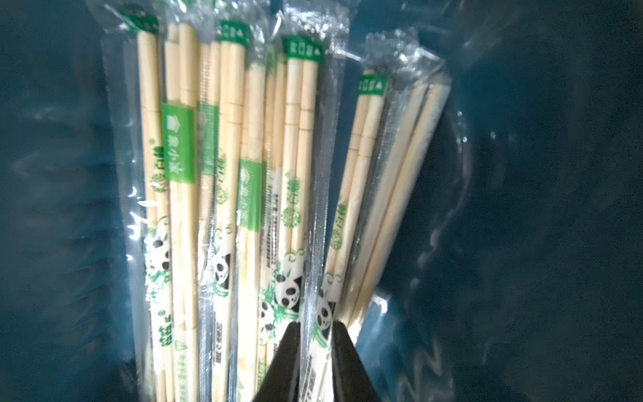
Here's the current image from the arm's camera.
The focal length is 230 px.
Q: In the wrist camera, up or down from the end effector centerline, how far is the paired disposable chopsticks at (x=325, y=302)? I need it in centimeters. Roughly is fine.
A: Up 1 centimetre.
